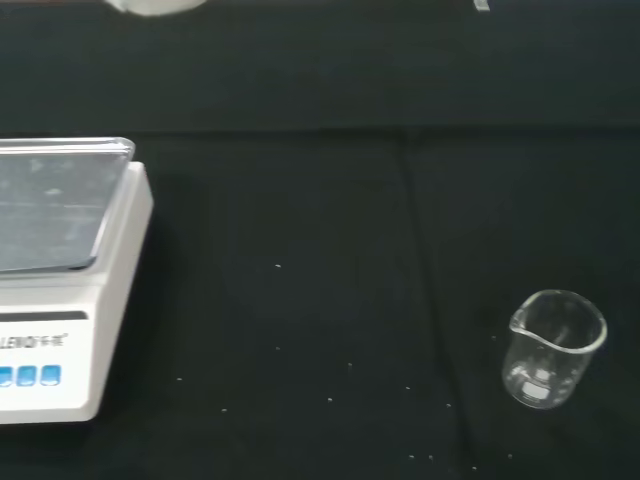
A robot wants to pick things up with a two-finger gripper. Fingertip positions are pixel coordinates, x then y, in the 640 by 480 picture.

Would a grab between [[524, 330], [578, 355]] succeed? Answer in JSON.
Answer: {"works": false, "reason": "too_narrow"}

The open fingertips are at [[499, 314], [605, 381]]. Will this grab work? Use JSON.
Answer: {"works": true}

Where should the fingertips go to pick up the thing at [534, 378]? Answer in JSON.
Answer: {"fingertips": [[498, 316], [607, 370]]}

